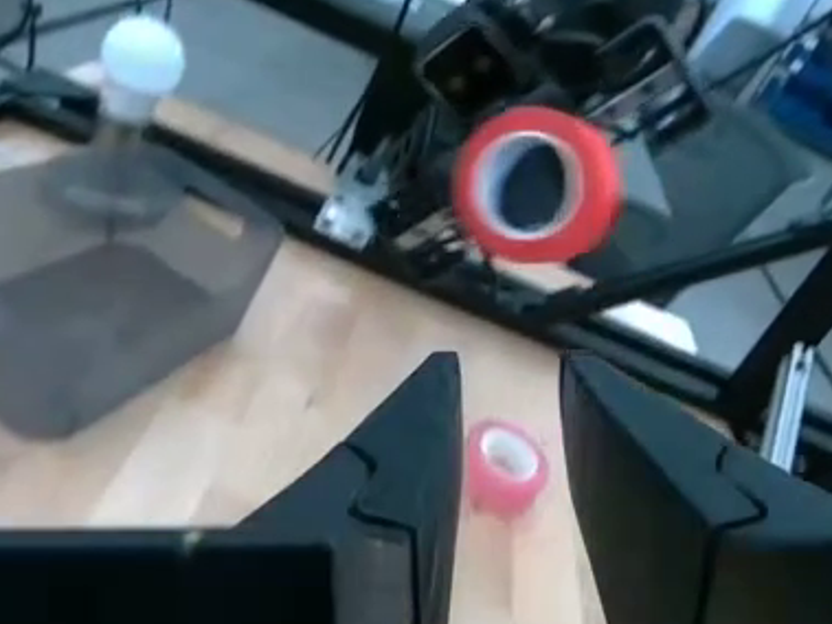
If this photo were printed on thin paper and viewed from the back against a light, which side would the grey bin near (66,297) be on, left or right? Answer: Right
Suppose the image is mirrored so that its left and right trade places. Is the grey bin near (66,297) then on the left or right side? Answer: Right
